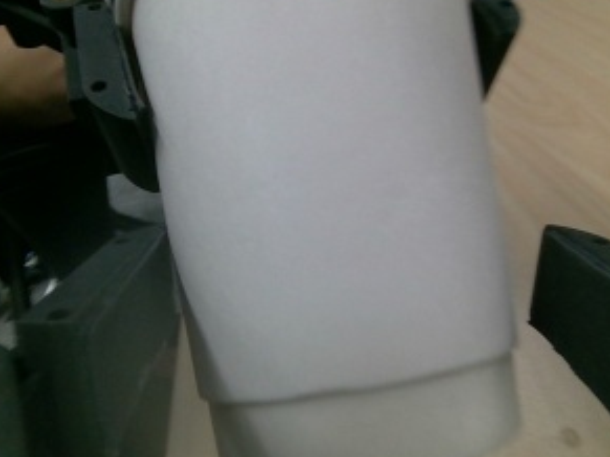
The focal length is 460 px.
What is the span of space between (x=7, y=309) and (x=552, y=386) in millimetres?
1367

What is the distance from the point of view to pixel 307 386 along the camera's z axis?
0.266 feet

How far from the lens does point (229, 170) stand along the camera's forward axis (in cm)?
8.3

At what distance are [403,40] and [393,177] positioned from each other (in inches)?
1.00

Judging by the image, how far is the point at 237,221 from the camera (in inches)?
3.29

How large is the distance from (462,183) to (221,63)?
50mm

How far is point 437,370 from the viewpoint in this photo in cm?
8.0

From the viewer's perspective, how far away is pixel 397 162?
0.081 metres

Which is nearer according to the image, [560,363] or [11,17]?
[11,17]

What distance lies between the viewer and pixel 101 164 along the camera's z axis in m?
0.382

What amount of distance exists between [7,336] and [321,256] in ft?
4.322

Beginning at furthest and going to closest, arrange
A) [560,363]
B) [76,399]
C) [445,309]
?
[560,363] → [445,309] → [76,399]

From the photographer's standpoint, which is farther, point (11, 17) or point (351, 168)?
point (11, 17)

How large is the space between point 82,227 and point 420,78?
1.331ft

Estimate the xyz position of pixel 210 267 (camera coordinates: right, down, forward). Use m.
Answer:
(-0.018, 0.007, 0.088)

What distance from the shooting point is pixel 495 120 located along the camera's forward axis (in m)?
0.307

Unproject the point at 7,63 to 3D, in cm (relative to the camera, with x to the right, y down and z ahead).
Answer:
(-21.2, -11.7, 32.3)

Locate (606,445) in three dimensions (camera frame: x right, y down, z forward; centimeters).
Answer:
(10.0, 7.2, 14.9)

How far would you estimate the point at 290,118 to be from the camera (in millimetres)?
80

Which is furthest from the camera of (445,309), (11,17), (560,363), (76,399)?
(560,363)

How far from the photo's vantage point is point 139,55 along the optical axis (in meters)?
0.096

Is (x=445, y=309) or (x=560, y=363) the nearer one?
(x=445, y=309)

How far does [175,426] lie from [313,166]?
6.30 inches
